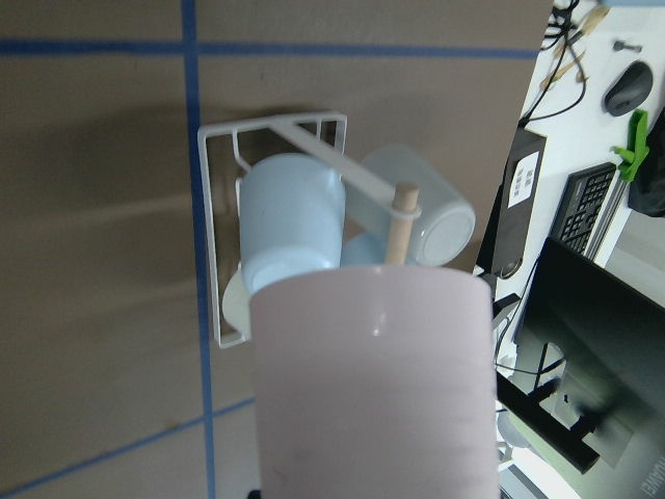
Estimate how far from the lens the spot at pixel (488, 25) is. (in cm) 48.1 cm or so.
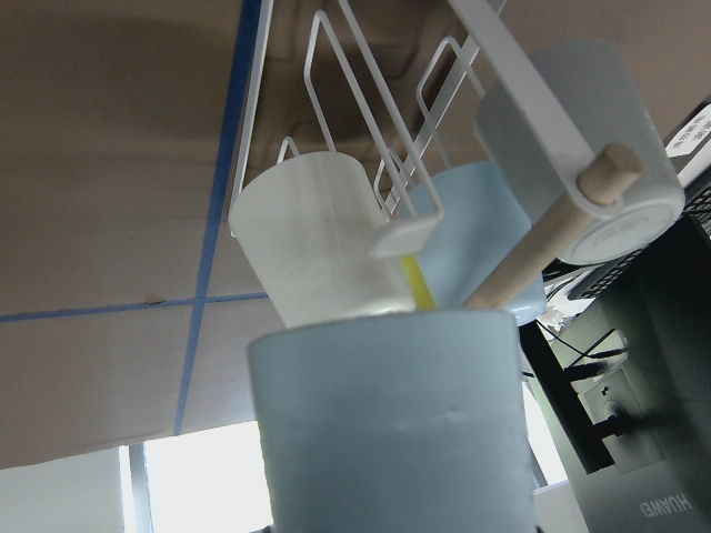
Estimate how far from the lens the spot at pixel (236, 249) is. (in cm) 42.4 cm or so.
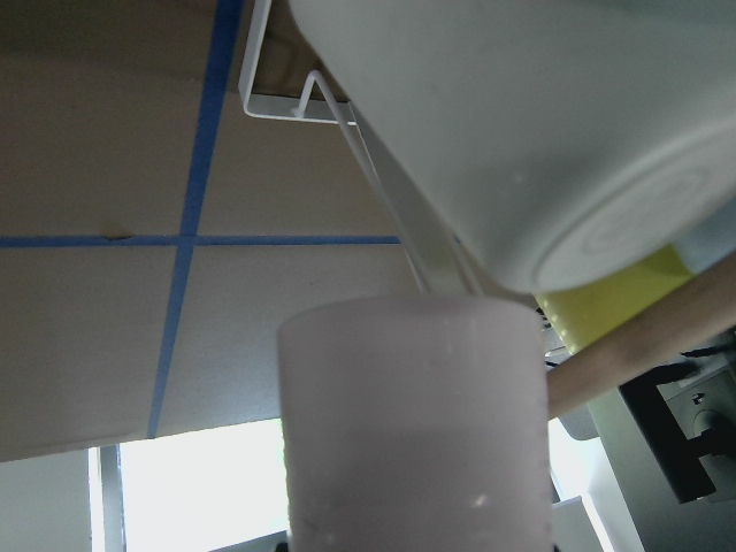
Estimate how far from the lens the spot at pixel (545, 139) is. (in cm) 7.8 cm or so.
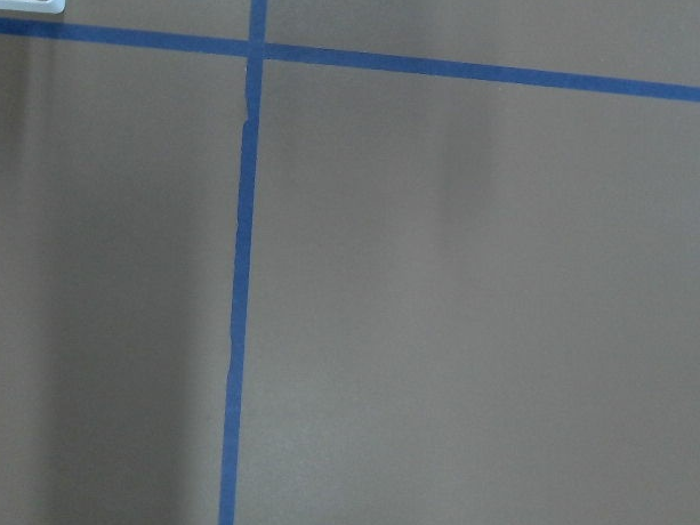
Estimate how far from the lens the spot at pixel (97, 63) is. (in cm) 31.8 cm or so.
